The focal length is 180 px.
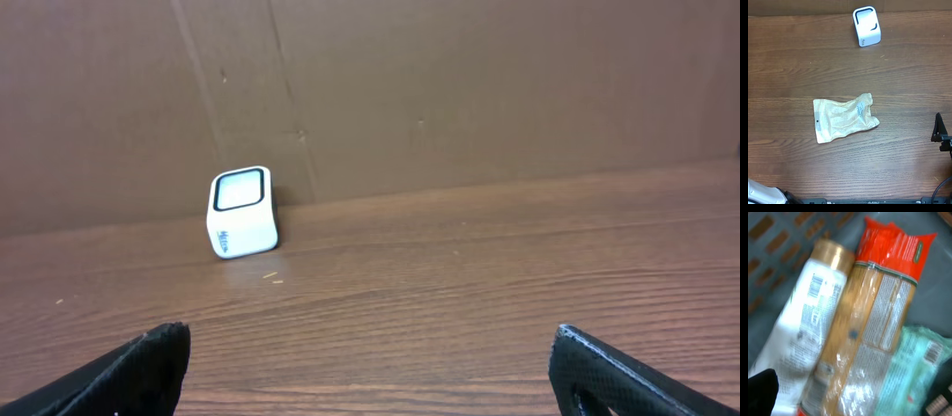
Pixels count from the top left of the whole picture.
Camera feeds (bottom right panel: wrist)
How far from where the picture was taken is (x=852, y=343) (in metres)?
0.20

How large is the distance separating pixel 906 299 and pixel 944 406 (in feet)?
0.41

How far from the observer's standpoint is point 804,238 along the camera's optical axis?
0.19 meters

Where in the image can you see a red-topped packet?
[883,319]

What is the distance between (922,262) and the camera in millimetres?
189

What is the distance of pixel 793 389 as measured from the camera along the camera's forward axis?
213 mm

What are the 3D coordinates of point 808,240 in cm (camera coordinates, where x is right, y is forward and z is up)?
(-4.3, 19.8, 7.7)

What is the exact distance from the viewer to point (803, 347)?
0.21 m

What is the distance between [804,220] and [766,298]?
105mm

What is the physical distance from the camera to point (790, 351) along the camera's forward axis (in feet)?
0.69

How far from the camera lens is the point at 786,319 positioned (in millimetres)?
214

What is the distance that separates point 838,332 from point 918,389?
108 millimetres

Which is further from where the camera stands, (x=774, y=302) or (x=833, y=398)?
(x=774, y=302)

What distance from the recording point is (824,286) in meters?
0.20

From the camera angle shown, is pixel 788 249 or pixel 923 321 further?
pixel 923 321

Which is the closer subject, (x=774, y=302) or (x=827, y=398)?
(x=827, y=398)

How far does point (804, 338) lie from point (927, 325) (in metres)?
0.15

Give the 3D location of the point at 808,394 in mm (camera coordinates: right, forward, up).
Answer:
(-46, 217, -92)
